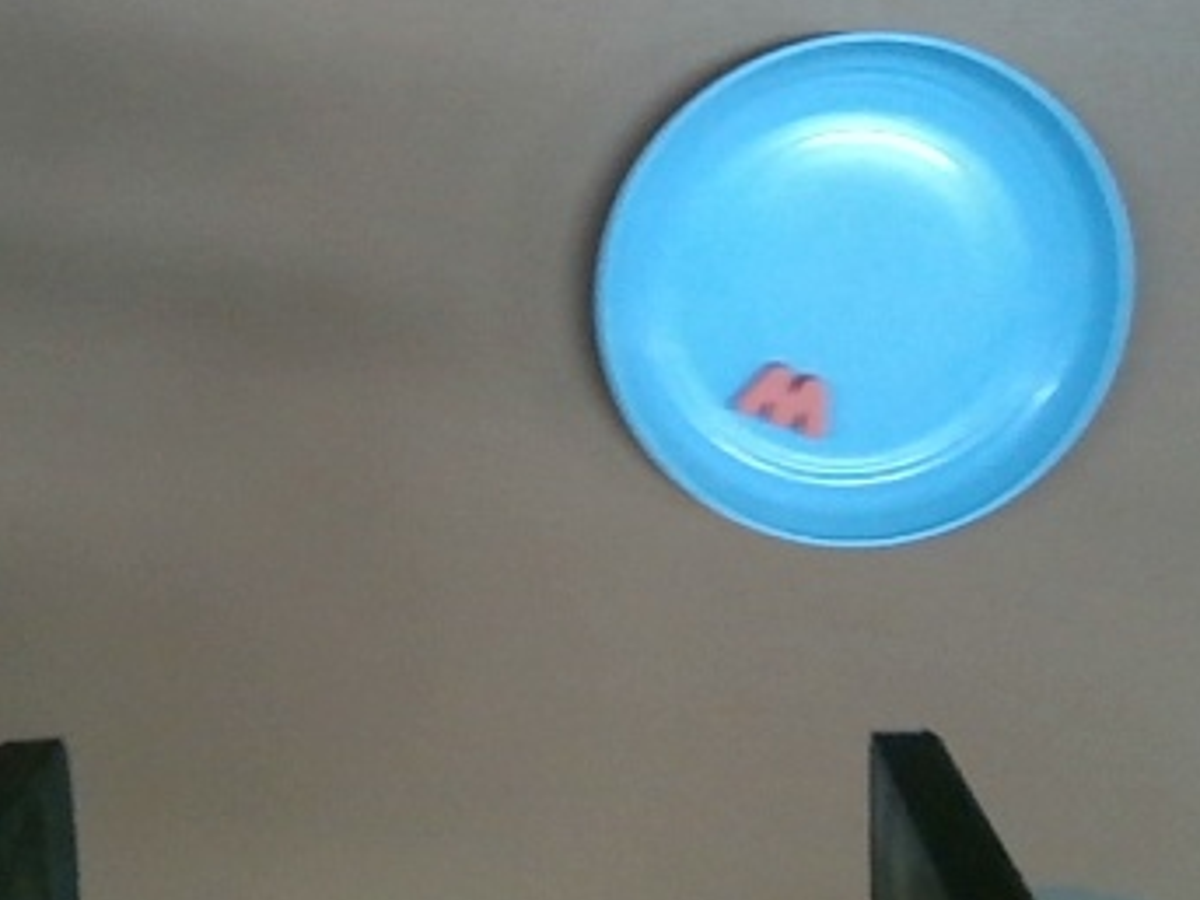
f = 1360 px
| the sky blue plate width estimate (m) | 0.198 |
